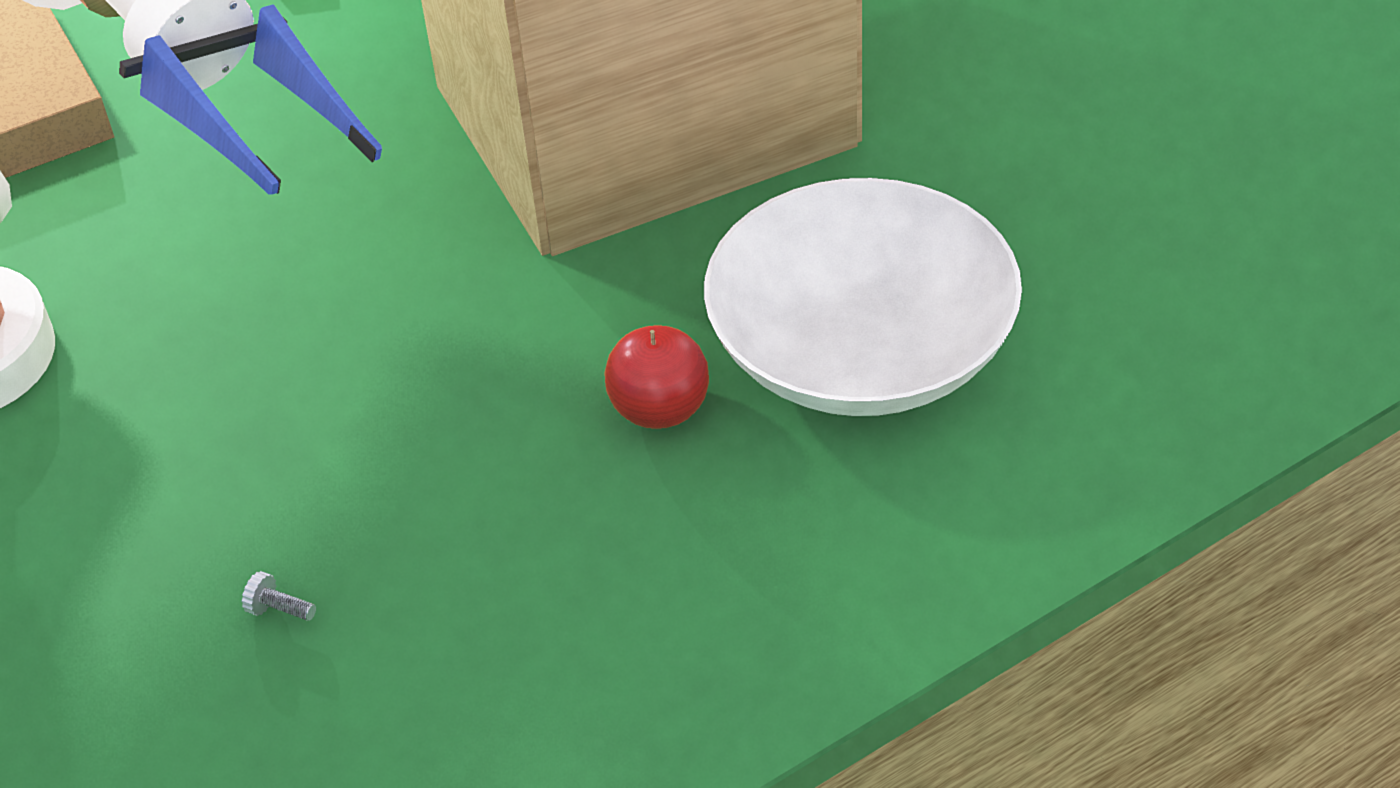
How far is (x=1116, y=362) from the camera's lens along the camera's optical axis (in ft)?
4.35

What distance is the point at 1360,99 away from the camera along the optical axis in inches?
58.12

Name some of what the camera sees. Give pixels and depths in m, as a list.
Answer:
- bowl (862,295): 1.371 m

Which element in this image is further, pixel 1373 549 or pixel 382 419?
pixel 1373 549

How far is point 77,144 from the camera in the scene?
1509 millimetres

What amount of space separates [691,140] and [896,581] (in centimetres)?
34.0

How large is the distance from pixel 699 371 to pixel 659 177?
0.18m

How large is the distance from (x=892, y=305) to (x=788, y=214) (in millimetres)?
86

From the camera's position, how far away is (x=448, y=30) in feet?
4.72

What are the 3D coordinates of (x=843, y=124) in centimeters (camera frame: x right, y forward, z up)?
(9.5, 145.2, 17.8)

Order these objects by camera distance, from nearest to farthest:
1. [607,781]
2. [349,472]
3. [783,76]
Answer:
[607,781] < [349,472] < [783,76]

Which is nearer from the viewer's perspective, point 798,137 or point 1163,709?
point 798,137

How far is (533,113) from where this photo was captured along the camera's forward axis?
1.33 meters

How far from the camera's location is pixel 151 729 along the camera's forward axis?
118.4 centimetres

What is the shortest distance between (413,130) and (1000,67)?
407 mm

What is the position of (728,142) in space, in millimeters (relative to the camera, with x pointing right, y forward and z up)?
(18, 1417, 162)

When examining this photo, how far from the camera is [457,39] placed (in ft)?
4.67

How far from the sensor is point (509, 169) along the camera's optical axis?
1.42 meters
